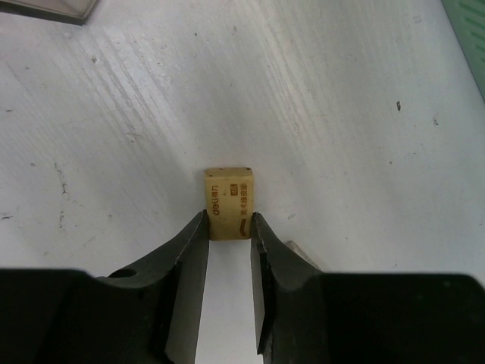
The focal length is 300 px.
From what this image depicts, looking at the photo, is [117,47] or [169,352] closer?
[169,352]

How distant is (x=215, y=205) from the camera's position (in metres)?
0.139

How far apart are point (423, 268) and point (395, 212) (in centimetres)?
4.9

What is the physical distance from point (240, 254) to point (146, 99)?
0.093 meters

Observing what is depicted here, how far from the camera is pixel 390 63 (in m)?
0.128

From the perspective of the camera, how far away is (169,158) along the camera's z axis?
0.138 meters

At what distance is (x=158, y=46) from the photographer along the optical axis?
0.389 ft

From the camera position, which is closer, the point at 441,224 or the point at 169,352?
the point at 169,352

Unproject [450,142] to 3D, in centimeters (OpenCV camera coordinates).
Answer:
(10.3, -2.2, 14.6)

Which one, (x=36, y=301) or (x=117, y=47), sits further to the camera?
(x=117, y=47)

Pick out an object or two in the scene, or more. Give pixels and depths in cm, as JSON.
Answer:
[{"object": "small yellow eraser", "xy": [227, 203], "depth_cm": 13.9}]

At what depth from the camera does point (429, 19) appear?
0.122 metres

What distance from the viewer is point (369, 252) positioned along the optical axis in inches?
6.75

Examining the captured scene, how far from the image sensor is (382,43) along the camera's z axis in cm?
12.4

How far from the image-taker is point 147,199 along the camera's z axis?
5.76 inches

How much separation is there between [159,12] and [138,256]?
0.384 feet

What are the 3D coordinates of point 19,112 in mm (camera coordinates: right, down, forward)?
(-95, -31, 125)

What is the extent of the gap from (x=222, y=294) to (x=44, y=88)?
0.451 feet
